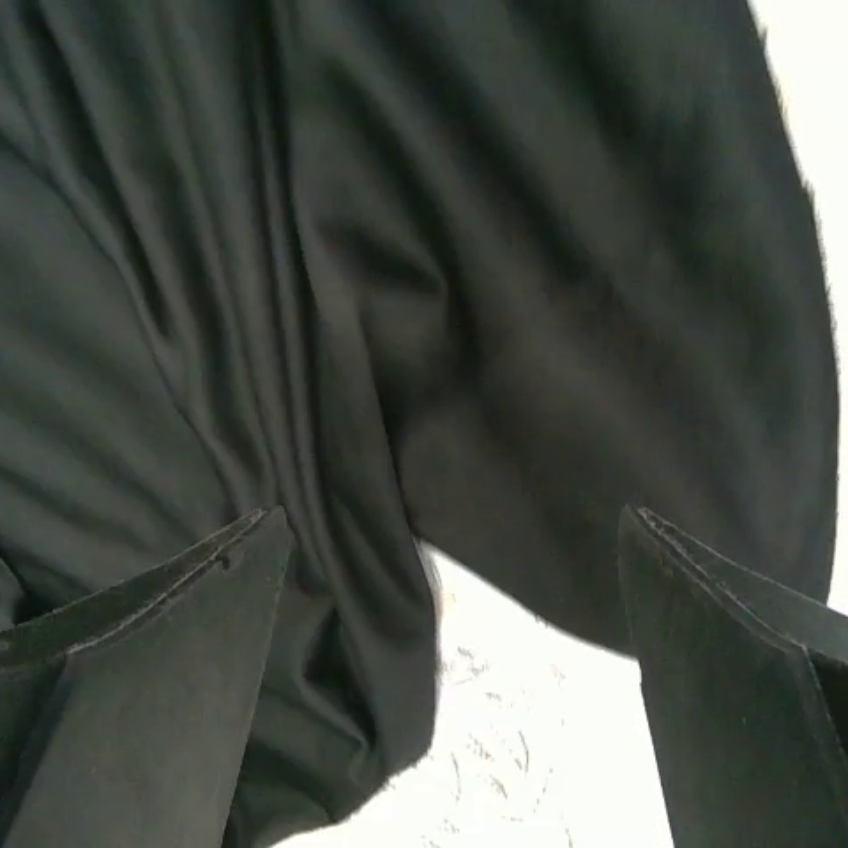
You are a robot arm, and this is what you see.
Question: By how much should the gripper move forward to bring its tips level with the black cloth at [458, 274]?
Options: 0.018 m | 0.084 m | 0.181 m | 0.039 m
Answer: 0.084 m

